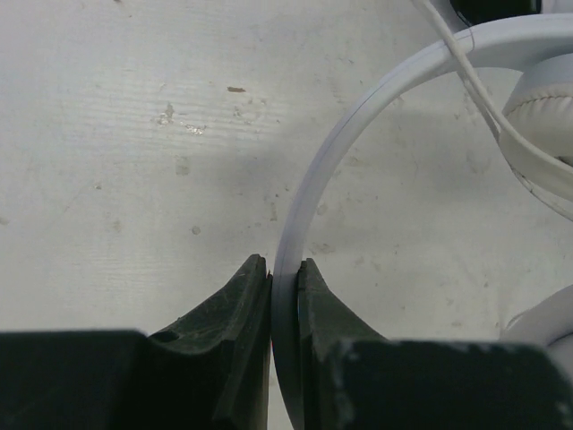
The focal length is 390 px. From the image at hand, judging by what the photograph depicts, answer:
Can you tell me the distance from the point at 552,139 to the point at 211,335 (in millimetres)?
126

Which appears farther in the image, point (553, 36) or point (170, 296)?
point (170, 296)

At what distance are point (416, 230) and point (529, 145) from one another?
19.8 centimetres

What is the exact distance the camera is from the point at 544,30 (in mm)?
121

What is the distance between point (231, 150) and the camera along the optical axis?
0.30m

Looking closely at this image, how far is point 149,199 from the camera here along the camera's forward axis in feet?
0.97

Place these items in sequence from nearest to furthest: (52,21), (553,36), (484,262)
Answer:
(553,36), (52,21), (484,262)

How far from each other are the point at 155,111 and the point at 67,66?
64 millimetres

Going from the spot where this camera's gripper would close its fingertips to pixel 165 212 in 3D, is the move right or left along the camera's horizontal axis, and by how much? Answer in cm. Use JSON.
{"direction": "left", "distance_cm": 9.1}

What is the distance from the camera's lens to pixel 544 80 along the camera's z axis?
12.7cm

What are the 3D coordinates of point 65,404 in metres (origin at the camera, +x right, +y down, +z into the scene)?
(-0.018, 0.015, 0.031)

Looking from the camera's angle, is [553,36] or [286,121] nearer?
[553,36]

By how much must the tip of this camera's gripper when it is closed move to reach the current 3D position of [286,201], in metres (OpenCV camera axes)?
(0.001, -0.030, 0.159)

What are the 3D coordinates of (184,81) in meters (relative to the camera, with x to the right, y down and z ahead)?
(-0.074, -0.097, 0.284)

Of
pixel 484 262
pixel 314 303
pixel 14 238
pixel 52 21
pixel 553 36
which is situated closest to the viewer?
pixel 314 303

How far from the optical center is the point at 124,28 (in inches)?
10.74

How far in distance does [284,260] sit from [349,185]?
0.20 m

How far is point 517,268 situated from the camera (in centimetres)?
34.5

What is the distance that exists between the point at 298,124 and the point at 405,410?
28.2 cm

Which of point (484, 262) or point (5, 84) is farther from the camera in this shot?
point (484, 262)

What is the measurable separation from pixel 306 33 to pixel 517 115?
0.20m

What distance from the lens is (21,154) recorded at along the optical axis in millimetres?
278

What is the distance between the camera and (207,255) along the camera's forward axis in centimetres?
30.7

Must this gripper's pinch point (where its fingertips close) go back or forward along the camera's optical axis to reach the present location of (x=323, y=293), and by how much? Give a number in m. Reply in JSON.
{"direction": "back", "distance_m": 0.047}

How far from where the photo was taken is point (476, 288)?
0.34 metres

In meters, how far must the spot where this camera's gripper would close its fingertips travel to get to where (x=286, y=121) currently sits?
0.17

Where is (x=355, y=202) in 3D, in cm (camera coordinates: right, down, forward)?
(5.7, -1.0, 31.5)
